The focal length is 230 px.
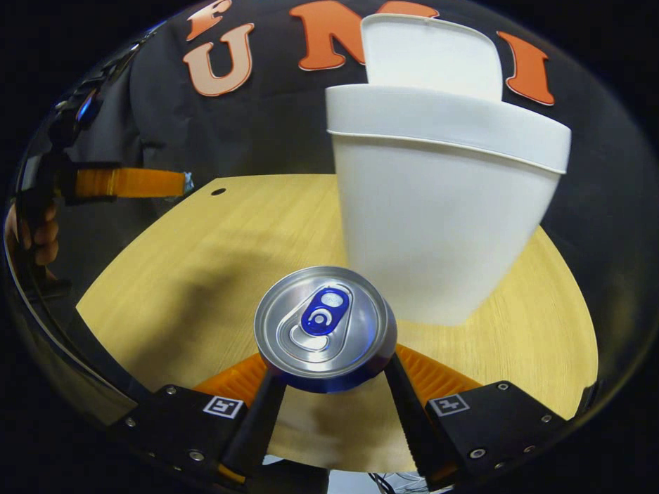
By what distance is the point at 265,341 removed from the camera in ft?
0.302

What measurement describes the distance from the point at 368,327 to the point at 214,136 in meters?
0.879

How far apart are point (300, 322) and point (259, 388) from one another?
4.4 cm

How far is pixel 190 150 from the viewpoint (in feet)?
2.344

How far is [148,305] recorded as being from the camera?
302 millimetres

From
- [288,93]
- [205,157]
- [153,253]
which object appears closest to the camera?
[153,253]

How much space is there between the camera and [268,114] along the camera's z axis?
1.880 feet

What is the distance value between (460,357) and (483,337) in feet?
0.165

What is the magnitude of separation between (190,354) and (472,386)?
315 millimetres

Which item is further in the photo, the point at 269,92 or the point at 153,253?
the point at 269,92

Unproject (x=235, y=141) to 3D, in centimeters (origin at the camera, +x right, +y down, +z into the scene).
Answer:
(-33.3, -42.3, 66.2)

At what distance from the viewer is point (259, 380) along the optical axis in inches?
3.57

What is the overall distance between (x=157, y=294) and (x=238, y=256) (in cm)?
18.9

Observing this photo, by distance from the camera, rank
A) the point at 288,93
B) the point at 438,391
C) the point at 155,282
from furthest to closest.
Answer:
the point at 288,93
the point at 155,282
the point at 438,391

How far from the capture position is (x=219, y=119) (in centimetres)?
60.8

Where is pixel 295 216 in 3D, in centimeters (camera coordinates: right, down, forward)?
(-7.1, -7.4, 46.4)

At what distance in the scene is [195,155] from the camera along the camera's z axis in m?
0.734

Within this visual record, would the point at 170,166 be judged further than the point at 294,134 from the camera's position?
Yes

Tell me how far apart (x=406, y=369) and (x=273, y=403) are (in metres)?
0.072

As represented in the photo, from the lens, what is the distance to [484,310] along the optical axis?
10.05 inches

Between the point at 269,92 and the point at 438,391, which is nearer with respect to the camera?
the point at 438,391

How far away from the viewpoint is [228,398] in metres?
0.070

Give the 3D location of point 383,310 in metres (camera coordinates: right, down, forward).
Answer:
(0.025, 0.033, 0.097)
